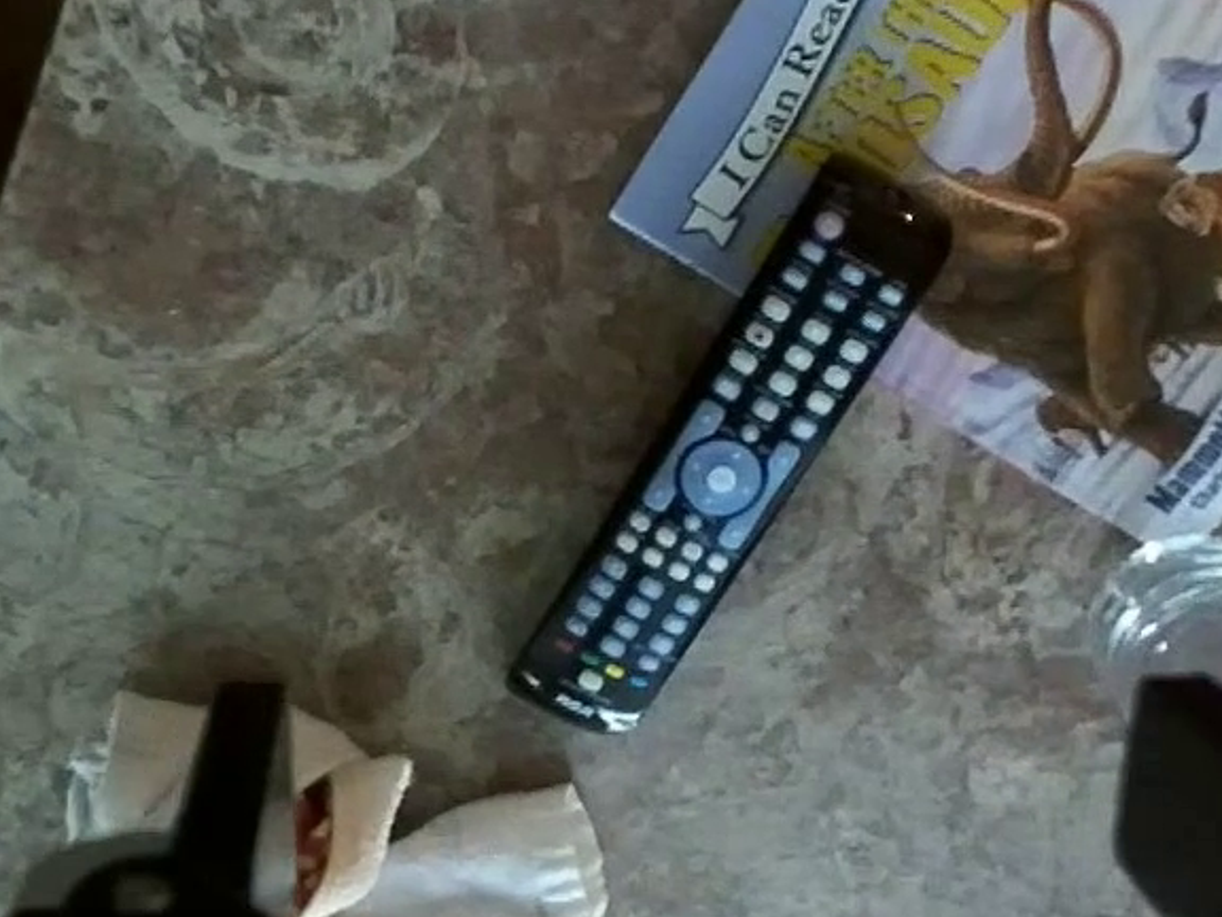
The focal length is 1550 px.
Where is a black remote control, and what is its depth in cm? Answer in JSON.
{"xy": [864, 245], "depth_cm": 45.6}
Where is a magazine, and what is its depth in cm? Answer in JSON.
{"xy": [1212, 202], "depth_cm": 47.1}
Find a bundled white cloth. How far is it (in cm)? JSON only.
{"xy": [476, 896], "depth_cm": 57.0}
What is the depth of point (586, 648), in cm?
52.6
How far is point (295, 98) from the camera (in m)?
0.490
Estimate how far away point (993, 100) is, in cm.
46.6
